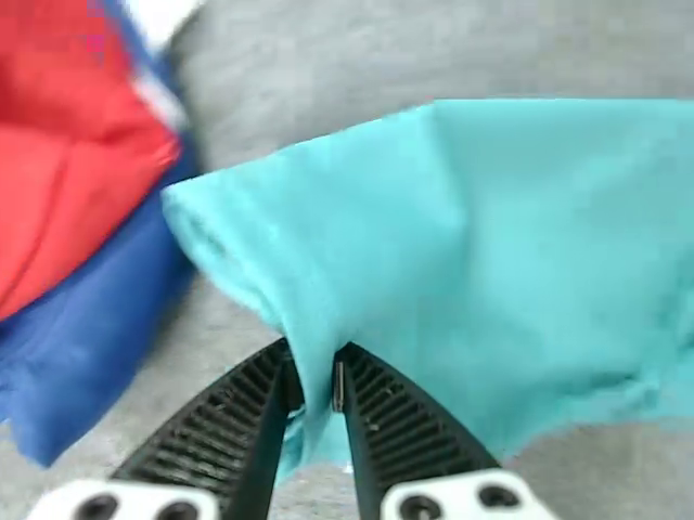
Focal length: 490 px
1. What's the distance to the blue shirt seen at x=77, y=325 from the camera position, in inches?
6.6in from the camera.
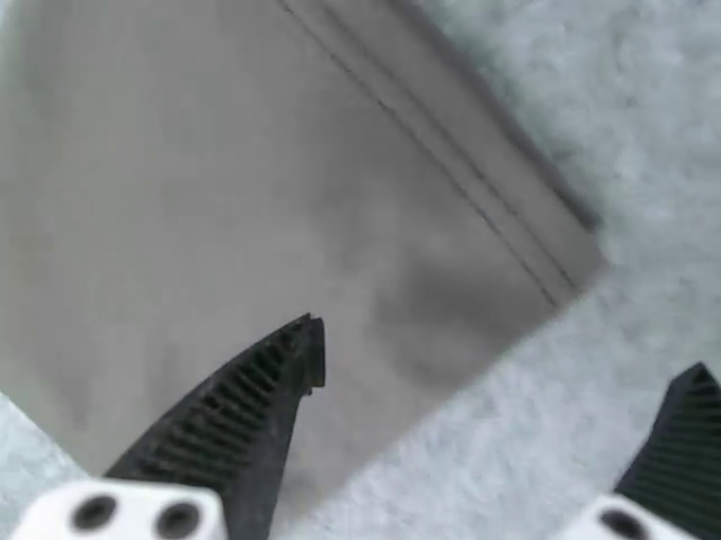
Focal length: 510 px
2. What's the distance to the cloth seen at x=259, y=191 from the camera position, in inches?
6.1in from the camera.
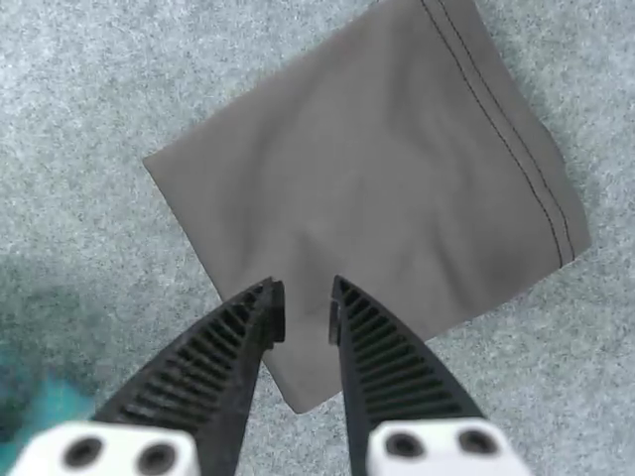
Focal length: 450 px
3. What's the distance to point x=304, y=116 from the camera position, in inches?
8.6in from the camera.
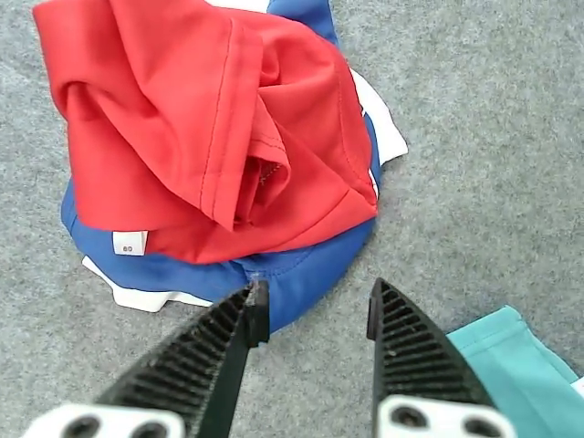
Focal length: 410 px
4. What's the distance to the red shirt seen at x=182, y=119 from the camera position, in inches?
7.3in from the camera.
